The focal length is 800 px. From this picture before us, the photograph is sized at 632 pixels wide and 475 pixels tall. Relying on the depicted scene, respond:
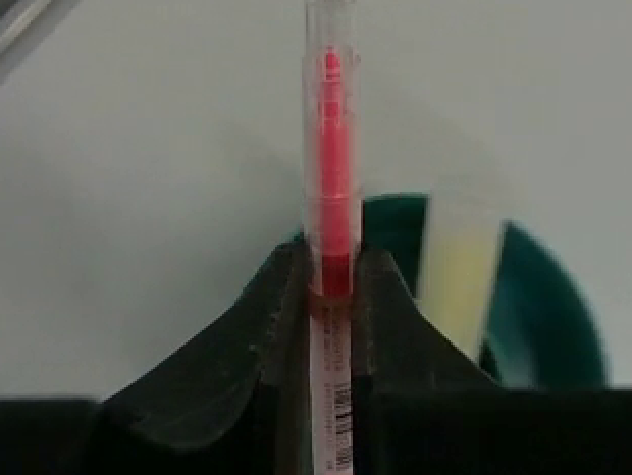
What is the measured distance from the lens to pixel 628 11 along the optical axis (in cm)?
42.1

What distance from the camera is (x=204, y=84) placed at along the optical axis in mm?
426

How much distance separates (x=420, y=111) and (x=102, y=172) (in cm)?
16.9

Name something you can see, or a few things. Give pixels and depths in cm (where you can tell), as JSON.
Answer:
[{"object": "yellow marker", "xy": [461, 259]}, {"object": "thin pink-red pen", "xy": [327, 137], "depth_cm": 14.2}, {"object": "round teal cup", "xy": [569, 317], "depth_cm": 31.7}]

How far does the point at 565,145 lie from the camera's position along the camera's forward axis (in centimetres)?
41.0

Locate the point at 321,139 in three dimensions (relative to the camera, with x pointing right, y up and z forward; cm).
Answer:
(0.1, 1.8, 14.4)

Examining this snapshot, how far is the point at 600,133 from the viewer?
410 millimetres

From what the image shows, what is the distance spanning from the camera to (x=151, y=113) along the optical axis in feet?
1.392

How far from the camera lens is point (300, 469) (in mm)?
108

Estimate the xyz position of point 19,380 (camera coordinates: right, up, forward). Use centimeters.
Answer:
(-14.3, -6.8, 40.4)

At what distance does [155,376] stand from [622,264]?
35.2cm

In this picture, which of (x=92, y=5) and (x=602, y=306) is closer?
(x=602, y=306)

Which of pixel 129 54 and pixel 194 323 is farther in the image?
pixel 129 54

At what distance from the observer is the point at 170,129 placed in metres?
0.422

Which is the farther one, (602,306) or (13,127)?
(13,127)

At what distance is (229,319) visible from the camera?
11.0 centimetres

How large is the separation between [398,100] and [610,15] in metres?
0.128
